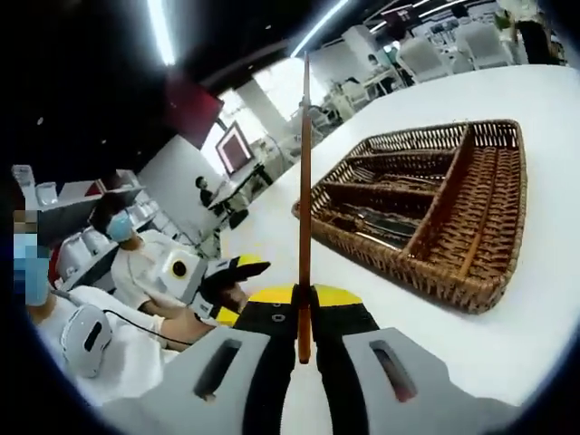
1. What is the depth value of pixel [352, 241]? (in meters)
0.197m.
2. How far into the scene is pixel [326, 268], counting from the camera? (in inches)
10.2in.
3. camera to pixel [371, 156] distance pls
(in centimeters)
32.8cm.
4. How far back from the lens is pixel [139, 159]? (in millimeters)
2861mm.
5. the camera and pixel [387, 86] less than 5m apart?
Yep.
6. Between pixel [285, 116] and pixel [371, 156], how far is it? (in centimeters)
399.8cm.
